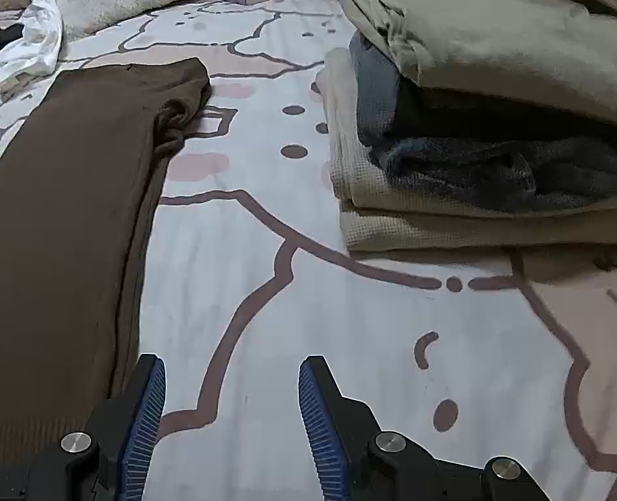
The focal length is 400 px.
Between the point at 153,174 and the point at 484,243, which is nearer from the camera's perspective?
the point at 484,243

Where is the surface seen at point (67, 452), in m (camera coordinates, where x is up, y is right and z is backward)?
(-0.040, -0.045, -0.060)

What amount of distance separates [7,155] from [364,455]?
1.589ft

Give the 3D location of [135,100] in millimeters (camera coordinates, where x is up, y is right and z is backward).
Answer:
(177, -194, -409)

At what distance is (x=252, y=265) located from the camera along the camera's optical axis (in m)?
0.270

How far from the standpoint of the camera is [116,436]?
2.69 inches

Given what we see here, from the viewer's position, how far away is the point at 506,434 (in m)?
0.181

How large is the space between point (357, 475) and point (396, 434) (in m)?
0.015

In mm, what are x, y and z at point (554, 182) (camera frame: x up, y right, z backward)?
(45, 166, -229)

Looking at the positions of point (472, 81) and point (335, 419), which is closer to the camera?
point (335, 419)

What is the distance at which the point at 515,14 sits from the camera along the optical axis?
246 mm

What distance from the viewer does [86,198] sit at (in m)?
0.315

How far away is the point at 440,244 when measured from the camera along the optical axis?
26.7 centimetres

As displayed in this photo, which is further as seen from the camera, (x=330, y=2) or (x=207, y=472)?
(x=330, y=2)

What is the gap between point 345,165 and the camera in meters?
0.274

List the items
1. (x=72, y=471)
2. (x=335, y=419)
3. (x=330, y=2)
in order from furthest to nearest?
(x=330, y=2) → (x=335, y=419) → (x=72, y=471)

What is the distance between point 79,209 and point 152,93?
183 mm

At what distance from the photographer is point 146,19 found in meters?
0.727

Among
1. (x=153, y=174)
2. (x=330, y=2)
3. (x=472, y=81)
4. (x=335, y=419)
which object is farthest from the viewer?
(x=330, y=2)

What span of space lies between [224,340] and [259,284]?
0.152ft

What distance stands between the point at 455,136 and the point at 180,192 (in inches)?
8.72

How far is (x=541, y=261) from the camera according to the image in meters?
0.265

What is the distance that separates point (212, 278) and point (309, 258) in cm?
6.7
